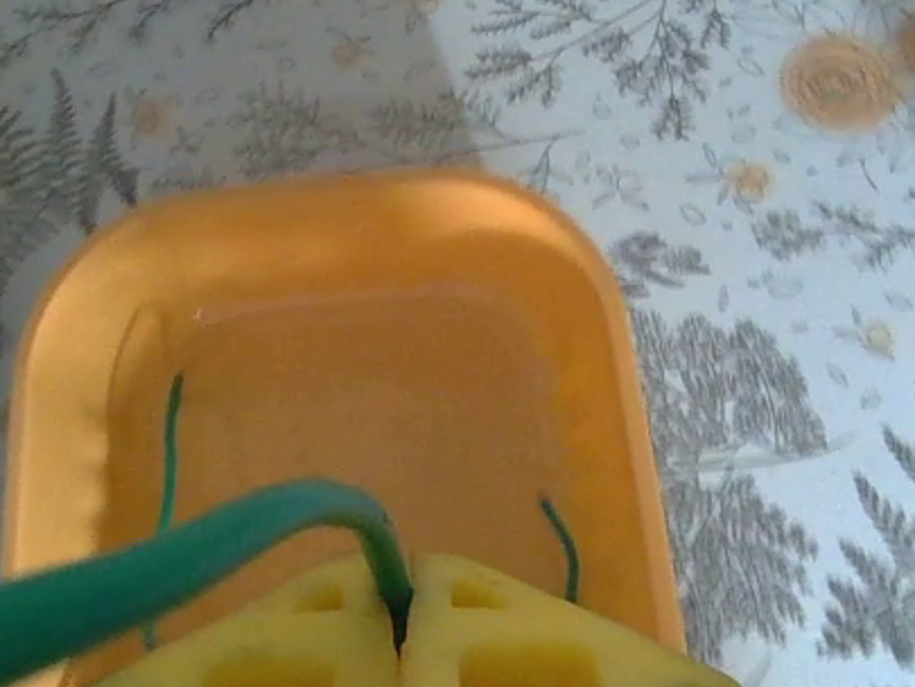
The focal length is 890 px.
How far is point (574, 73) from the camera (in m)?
0.33
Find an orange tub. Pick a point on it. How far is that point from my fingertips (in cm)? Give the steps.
Where the fingertips would meet: at (397, 602), depth ~ 9.3 cm
Orange tub: at (412, 335), depth ~ 29.1 cm
Ahead = object depth - fingertip depth = 29.1 - 9.3 = 19.8 cm
Right of the fingertips ~ 0.7 cm
Down from the fingertips ~ -1.3 cm
Total distance = sqrt(ahead**2 + right**2 + down**2) = sqrt(19.8**2 + 0.7**2 + (-1.3)**2) = 19.9 cm
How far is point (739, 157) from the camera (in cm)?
30.9
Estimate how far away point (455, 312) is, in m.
0.29
